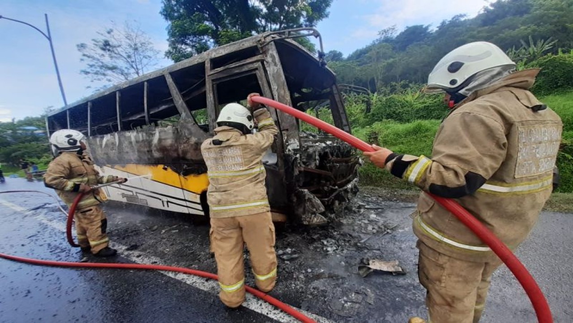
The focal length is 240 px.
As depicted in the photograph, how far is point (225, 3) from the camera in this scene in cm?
1254

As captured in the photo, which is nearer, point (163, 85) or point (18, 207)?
point (163, 85)

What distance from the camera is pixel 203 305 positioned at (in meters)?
2.09

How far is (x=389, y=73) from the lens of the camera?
2744cm

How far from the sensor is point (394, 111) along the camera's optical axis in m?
9.92

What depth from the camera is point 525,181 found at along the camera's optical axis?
119cm

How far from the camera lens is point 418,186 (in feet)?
3.95

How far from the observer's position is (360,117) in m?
10.8

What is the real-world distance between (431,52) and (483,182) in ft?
99.0

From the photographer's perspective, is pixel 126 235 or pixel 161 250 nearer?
pixel 161 250

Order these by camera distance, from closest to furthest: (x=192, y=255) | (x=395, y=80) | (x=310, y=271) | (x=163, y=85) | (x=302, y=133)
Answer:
(x=310, y=271) → (x=192, y=255) → (x=163, y=85) → (x=302, y=133) → (x=395, y=80)

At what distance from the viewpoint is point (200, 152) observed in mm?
2979

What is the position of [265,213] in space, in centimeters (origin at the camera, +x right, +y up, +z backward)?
(-18, -44, -203)

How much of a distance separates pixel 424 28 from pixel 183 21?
37138mm

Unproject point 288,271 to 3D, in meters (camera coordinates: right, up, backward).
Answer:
(0.02, -1.14, -2.46)

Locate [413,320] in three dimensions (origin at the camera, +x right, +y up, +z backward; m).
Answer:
(0.88, -1.10, -1.65)

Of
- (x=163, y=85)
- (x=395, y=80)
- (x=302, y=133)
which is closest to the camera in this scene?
(x=163, y=85)

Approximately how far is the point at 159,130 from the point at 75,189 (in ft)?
3.97

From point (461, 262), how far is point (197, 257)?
2.66m

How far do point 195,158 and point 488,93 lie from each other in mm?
2875

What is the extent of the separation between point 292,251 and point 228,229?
42.3 inches

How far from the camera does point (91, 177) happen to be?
333cm

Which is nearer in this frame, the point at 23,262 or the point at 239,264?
the point at 239,264
